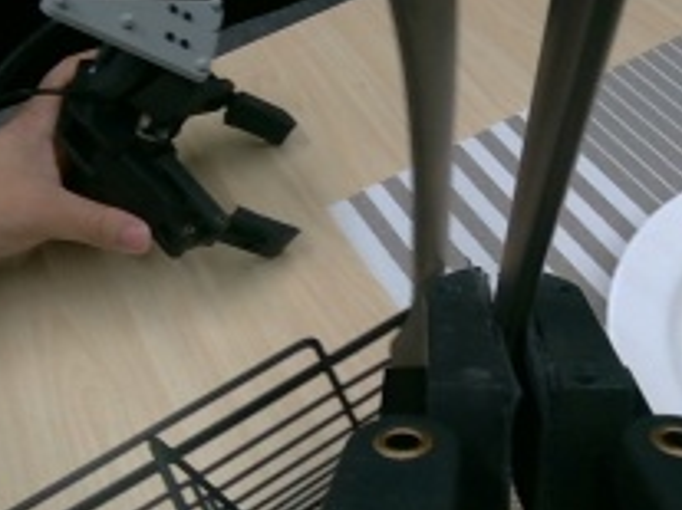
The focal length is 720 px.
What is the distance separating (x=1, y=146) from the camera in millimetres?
375

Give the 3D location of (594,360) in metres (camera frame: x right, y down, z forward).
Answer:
(0.029, 0.012, 0.078)

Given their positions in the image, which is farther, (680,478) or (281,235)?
(281,235)

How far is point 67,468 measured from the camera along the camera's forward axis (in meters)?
0.36

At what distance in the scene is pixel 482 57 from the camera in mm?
490

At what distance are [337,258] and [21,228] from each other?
0.16 m

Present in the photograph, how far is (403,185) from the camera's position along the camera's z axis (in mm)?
436

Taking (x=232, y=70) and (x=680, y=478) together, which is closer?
(x=680, y=478)

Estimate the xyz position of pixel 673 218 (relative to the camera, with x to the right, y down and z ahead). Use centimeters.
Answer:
(17.0, -1.9, 34.7)

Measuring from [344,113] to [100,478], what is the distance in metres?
0.26

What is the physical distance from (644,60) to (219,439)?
1.181ft

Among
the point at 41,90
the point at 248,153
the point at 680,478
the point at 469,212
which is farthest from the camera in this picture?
the point at 248,153

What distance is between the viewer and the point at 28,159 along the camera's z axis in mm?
374

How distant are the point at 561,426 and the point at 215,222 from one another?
0.32 meters

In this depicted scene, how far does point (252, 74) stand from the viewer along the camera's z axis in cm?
51.7

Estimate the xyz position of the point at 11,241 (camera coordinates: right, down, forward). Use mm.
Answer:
(-161, -6, 377)

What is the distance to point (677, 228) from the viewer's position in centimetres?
34.5

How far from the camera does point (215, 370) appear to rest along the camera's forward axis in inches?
15.06

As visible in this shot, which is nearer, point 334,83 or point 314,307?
point 314,307

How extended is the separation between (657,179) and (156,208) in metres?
0.28

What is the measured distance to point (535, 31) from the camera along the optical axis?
0.50 metres

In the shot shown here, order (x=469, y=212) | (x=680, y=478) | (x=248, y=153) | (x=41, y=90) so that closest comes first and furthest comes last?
(x=680, y=478), (x=41, y=90), (x=469, y=212), (x=248, y=153)
